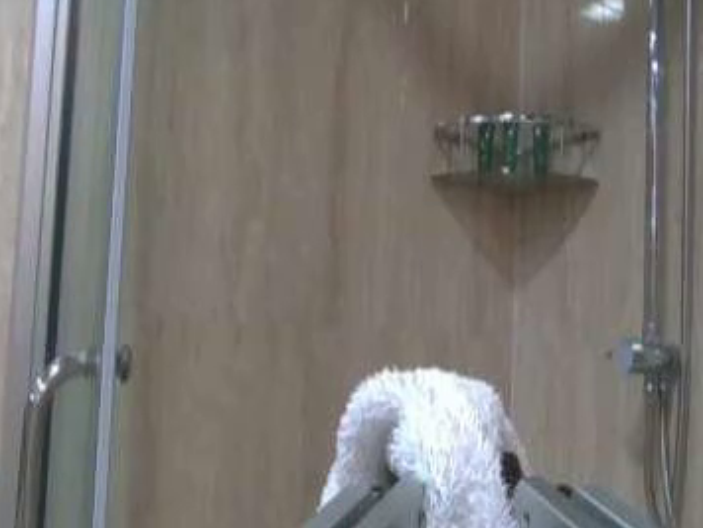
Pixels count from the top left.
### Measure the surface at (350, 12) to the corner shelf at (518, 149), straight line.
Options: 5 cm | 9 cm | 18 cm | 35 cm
35 cm

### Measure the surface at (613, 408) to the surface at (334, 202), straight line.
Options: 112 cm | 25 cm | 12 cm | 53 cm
53 cm

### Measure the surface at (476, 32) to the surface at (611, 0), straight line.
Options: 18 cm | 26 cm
26 cm

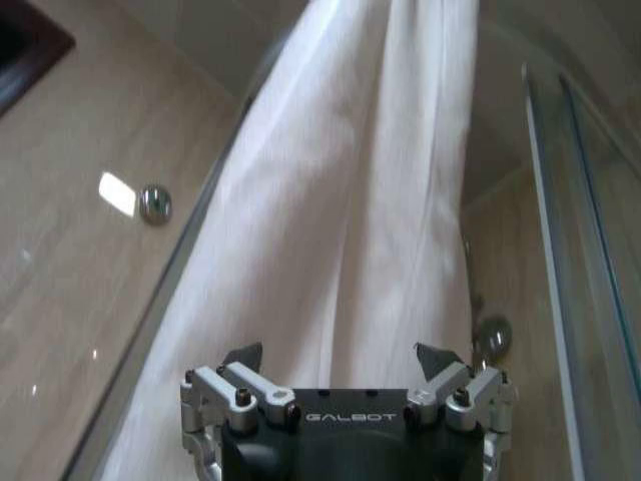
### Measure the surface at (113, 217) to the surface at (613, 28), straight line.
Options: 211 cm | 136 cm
136 cm

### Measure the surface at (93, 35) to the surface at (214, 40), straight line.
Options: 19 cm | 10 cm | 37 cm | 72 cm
37 cm

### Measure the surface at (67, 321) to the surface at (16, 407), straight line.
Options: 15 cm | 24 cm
15 cm

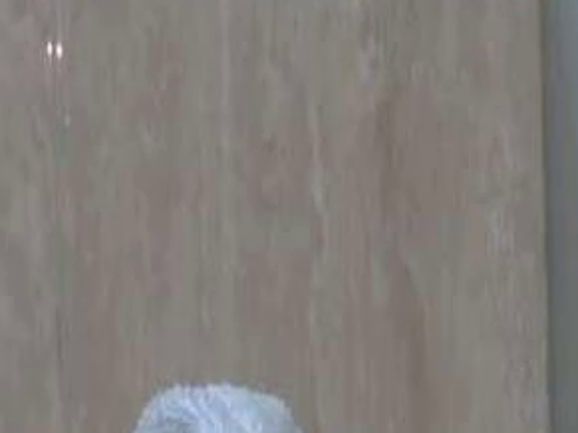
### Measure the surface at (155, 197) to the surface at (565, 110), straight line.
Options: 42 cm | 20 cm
20 cm

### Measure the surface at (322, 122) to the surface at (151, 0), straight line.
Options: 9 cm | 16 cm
9 cm

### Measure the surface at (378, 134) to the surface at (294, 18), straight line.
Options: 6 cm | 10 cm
6 cm

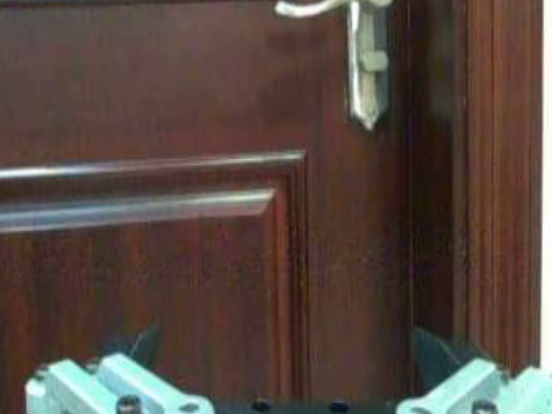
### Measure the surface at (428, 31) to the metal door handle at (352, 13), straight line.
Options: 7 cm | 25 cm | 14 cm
7 cm

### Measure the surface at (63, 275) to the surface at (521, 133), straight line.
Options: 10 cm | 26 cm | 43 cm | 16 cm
43 cm

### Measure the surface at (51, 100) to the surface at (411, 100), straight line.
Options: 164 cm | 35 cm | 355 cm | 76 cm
35 cm

